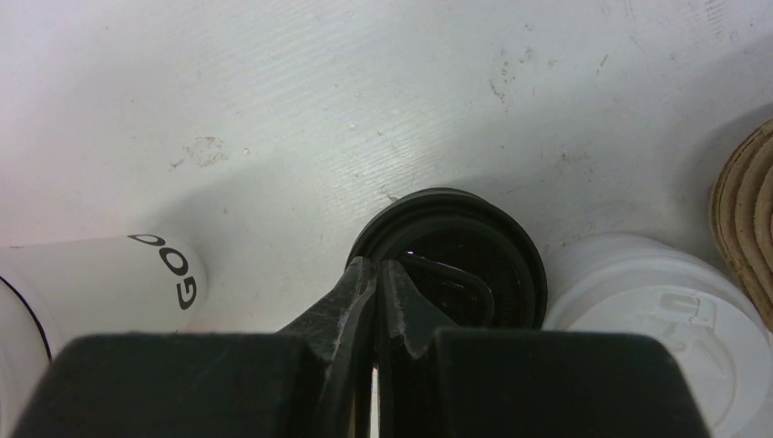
1. How far does the lid at (709,335) sit to either side of the jaws? No need to be exact. Answer in a sentence.
For the fingers to line up with the lid at (709,335), the hand should shift 0.13 m to the right.
